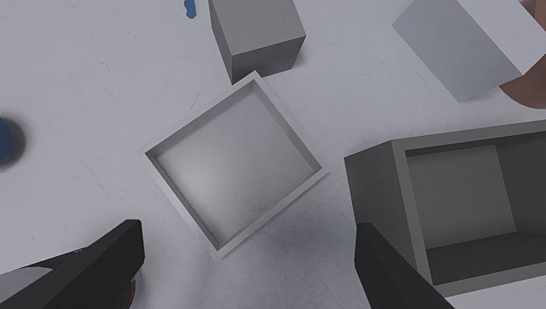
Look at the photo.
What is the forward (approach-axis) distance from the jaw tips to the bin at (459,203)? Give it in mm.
About 149 millimetres.
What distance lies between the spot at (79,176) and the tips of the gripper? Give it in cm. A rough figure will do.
About 18 centimetres.
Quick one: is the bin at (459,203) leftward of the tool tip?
No.
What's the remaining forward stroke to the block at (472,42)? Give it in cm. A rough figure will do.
About 15 centimetres.
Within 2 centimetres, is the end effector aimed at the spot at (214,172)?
No.
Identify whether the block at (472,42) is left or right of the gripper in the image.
Right.
